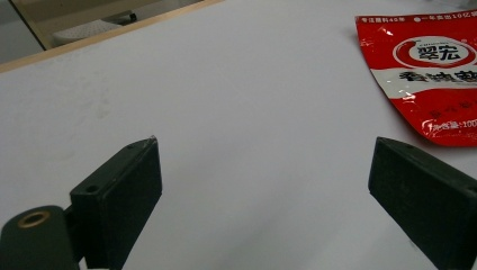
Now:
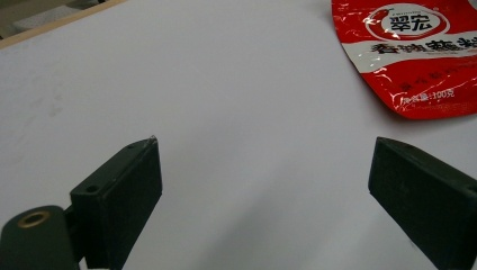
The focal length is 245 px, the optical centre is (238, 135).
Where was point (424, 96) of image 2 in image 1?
[454, 124]
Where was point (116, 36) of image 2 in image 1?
[157, 50]
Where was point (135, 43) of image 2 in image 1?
[175, 57]
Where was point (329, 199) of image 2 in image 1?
[359, 214]
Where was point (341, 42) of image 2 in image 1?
[370, 68]
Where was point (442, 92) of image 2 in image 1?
[473, 122]
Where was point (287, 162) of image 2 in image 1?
[319, 177]
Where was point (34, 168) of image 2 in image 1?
[84, 164]
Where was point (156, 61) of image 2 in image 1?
[195, 75]
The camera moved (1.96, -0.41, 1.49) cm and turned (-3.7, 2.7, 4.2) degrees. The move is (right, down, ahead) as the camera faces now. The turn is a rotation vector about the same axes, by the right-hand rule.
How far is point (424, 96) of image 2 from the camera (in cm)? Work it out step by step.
Same point in image 1: (454, 124)
Lens distortion: small
With the camera's turn undone = (454, 124) rotated by (3.7, -2.7, -4.2) degrees = (434, 94)
Disparity in x = 434 - 424 = 10 px
Pixels from centre = 434 - 238 = 196 px
Depth = (focal length * move right - pixels from centre * move ahead) / disparity = (245 * 1.96 - 196 * 1.49) / 10 = (480.2 - 292.04) / 10 = 188.16 / 10 = 18.8 cm
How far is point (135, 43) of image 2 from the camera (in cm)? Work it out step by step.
Same point in image 1: (175, 57)
Lens distortion: small
With the camera's turn undone = (175, 57) rotated by (3.7, -2.7, -4.2) degrees = (155, 43)
Disparity in x = 155 - 135 = 20 px
Pixels from centre = 155 - 238 = -83 px
Depth = (focal length * move right - pixels from centre * move ahead) / disparity = (245 * 1.96 - (-83) * 1.49) / 20 = (480.2 - (-123.67)) / 20 = 603.87 / 20 = 30.2 cm
